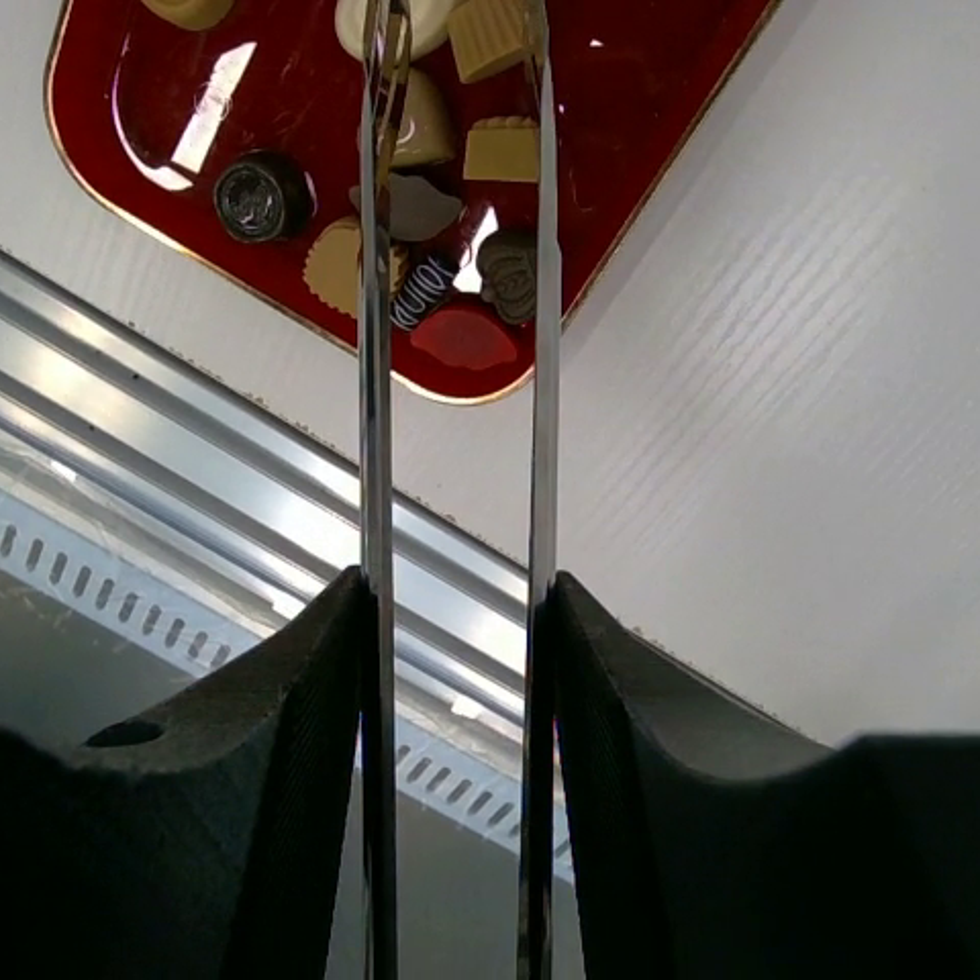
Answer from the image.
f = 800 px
**Judging by the picture, is the gripper right of the red tray at (644,66) or left of it?**
left

**Is a 29 cm forward movement of the gripper going to undershoot the dark round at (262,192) with the fingertips? Reply YES or NO.**
NO

**To bring the red tray at (644,66) to the dark round, should the robot move it toward the left or the right side of the image?**
left

